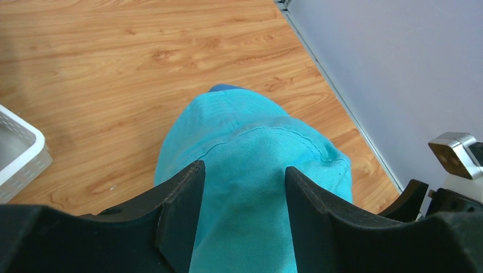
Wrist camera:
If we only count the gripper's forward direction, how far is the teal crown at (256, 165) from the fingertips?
About 6 mm.
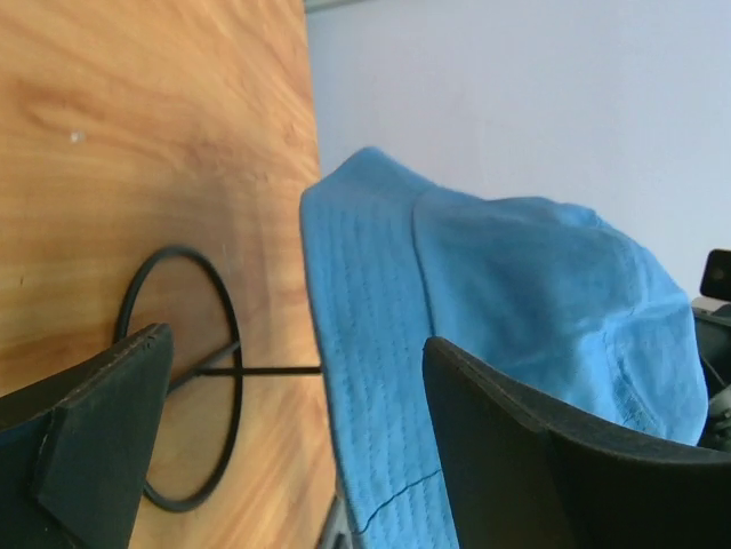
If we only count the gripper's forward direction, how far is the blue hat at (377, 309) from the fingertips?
About 28 mm.
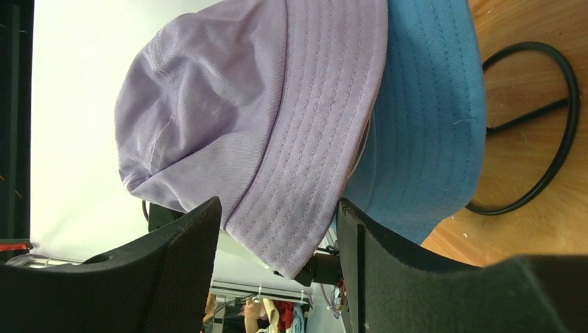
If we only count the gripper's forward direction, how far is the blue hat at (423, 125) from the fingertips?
About 29 mm.
